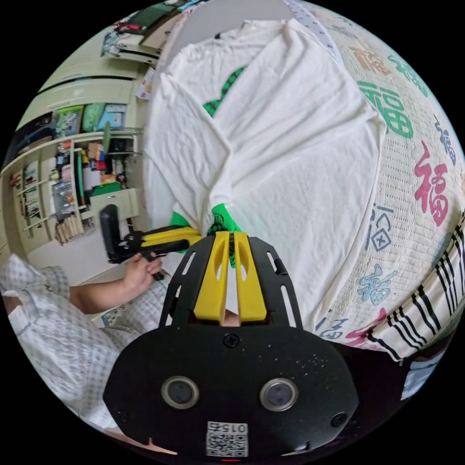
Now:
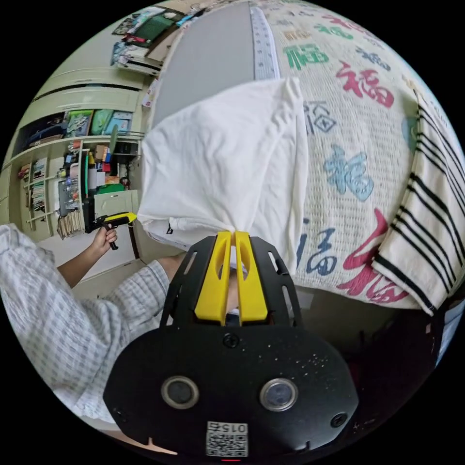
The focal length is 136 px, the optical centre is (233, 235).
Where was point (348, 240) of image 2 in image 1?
[354, 324]
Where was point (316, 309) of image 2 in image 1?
hidden
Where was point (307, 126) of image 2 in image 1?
[364, 240]
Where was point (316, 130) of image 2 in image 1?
[370, 244]
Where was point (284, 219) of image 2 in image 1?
[312, 308]
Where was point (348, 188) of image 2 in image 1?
[369, 298]
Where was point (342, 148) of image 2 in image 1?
[382, 269]
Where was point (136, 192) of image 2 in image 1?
[135, 191]
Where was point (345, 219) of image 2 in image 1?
[358, 313]
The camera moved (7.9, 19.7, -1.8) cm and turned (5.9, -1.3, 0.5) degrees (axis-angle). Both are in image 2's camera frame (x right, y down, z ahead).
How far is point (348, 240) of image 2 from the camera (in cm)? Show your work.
Same point in image 1: (354, 324)
Lens distortion: too large to triangulate
Estimated depth ≈ 17.2 cm
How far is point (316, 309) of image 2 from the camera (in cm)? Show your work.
Same point in image 1: hidden, so can't triangulate
Estimated depth ≈ 70.1 cm
